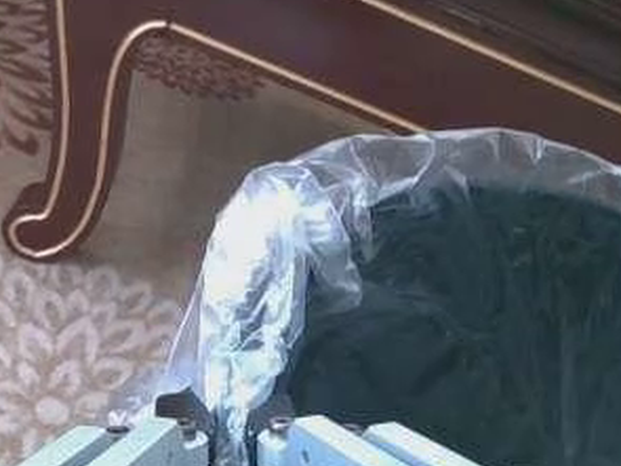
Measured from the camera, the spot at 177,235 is 1.00 metres away.
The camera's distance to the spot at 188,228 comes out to 1.02 metres.
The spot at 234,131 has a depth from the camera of 1.27 metres.
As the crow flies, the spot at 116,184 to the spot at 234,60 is 0.36 metres.
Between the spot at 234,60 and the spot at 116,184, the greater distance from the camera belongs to the spot at 116,184.
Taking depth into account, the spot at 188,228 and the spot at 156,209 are 0.05 metres apart.
